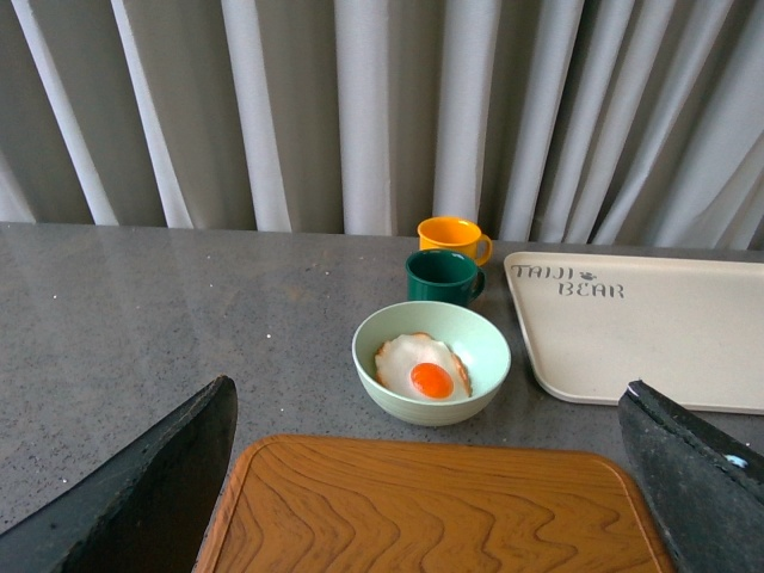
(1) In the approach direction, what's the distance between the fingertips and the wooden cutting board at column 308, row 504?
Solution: around 13.0 cm
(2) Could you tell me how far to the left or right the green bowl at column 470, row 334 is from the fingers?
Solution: 7.5 cm right
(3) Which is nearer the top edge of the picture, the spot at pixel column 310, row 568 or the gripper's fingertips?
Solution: the gripper's fingertips
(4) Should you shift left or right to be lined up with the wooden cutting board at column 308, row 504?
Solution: left
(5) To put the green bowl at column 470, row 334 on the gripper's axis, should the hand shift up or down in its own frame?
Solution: down
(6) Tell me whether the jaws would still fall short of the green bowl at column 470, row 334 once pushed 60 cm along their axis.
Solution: no
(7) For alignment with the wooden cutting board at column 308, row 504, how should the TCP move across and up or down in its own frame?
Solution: 5.8 cm left and 21.6 cm down
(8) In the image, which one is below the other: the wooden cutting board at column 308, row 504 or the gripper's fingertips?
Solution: the wooden cutting board at column 308, row 504
